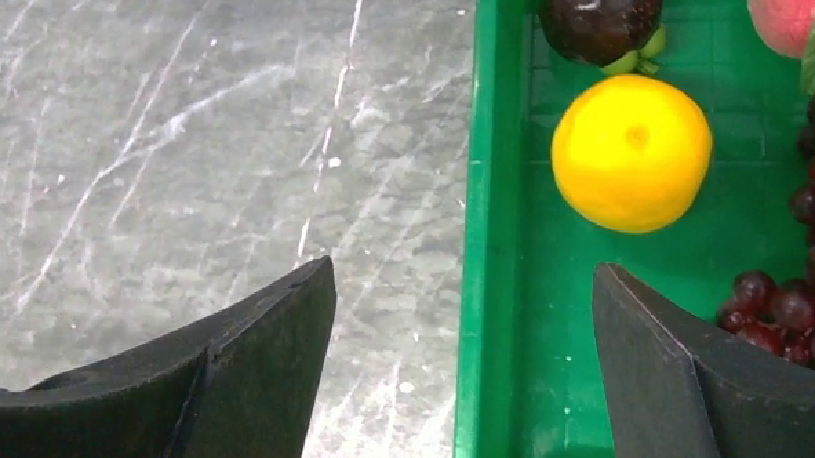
the lemon near column 630, row 152 left-right relation to gripper = right
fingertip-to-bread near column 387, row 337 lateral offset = not found
